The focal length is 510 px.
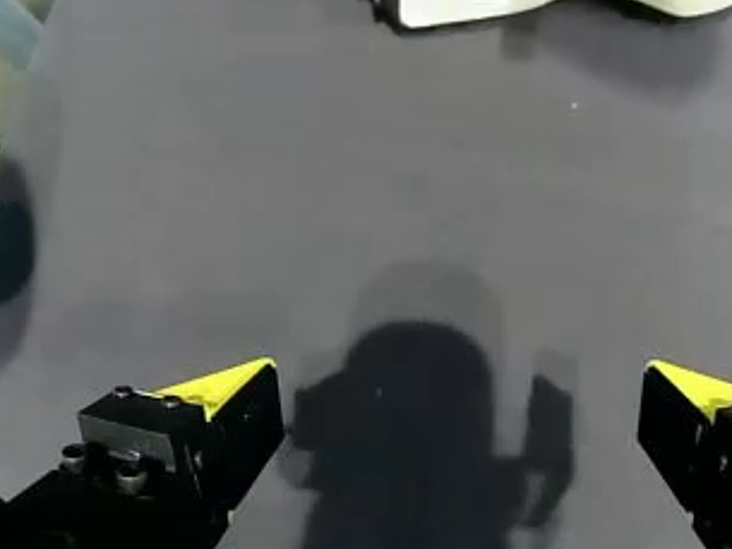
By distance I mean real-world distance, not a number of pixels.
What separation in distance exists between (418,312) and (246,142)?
0.400 feet

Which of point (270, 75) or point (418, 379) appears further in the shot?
point (270, 75)

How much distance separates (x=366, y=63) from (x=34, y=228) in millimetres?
226

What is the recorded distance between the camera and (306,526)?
0.23 metres

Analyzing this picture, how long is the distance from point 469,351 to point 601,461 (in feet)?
0.28

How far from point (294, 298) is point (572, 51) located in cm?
19.1

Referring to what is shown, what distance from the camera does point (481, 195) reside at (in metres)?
0.23

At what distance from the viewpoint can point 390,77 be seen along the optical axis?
242 millimetres

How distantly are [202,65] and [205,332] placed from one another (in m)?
0.14

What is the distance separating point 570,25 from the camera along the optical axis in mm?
231

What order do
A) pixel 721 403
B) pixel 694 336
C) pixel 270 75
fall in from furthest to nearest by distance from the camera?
pixel 270 75
pixel 694 336
pixel 721 403

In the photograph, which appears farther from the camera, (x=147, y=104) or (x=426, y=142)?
(x=147, y=104)

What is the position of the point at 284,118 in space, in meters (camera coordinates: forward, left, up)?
(0.248, 0.044, 0.078)

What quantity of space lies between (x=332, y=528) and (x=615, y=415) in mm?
146

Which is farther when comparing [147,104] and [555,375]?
[147,104]

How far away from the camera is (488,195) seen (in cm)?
23.0

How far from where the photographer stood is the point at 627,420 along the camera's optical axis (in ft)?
0.70

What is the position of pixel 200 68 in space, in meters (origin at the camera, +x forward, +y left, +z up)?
(0.259, 0.098, 0.111)

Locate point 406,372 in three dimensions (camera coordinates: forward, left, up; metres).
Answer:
(0.229, -0.018, -0.045)

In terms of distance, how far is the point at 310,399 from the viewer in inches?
9.22

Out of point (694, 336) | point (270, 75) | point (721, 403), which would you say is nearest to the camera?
point (721, 403)

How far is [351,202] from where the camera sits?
23.9cm

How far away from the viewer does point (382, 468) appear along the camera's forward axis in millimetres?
227
